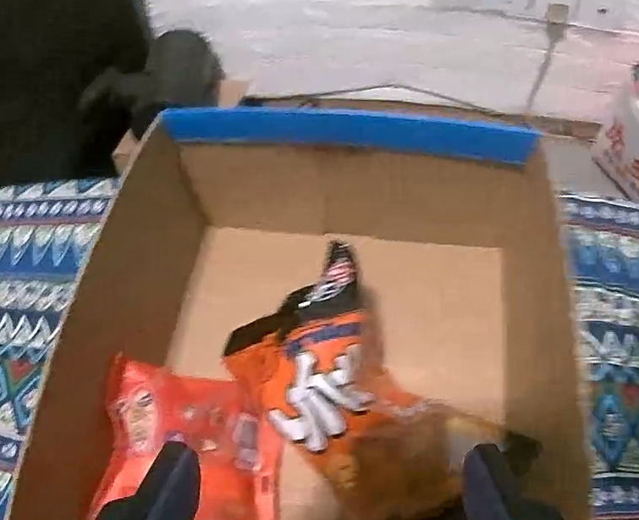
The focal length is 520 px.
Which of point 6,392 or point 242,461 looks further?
point 6,392

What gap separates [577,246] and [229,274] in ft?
0.807

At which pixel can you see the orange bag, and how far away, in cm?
[331,406], 22.4 cm

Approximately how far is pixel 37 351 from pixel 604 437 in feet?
1.289

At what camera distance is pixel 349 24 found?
33.40 inches

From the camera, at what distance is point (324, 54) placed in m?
0.908

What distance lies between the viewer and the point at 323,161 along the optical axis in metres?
0.313

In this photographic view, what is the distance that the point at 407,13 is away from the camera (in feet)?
2.677

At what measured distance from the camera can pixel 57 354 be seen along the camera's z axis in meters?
0.212

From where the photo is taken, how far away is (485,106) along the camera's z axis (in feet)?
3.126

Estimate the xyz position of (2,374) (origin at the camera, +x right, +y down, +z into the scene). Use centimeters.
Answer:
(-24.1, 8.1, 33.5)

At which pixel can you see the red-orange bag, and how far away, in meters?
(235, 515), 0.248 meters

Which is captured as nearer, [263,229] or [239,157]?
[239,157]

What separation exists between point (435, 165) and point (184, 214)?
0.167 metres

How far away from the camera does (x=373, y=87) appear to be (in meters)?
0.959

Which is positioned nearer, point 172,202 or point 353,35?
point 172,202

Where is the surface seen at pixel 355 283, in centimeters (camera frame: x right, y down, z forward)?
(1.9, 1.2, 26.8)

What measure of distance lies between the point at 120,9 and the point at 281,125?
0.658 meters

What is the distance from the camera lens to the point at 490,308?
1.085ft

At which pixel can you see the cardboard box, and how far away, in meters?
(129,287), 0.278 meters
